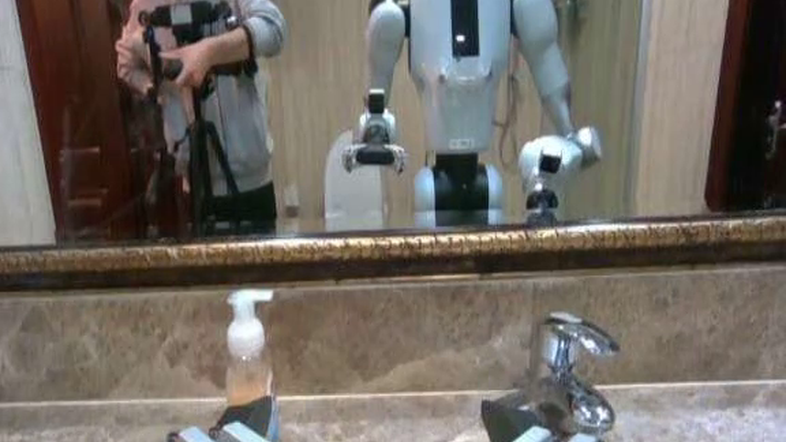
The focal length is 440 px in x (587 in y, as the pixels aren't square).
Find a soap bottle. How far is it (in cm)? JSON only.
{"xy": [250, 374], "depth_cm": 47.2}
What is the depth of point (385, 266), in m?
0.556
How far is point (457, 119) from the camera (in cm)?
113.8
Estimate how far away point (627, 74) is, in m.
2.085
